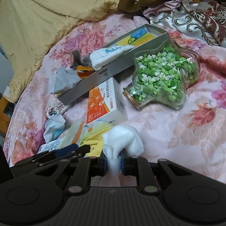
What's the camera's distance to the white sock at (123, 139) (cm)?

13.1 centimetres

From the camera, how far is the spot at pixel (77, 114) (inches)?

14.4 inches

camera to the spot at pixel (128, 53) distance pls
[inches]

10.5 inches

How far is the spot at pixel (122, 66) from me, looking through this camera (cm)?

29.4 centimetres

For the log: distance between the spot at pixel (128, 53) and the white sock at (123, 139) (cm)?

21.1 centimetres

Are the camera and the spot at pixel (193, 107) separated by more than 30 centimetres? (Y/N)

N

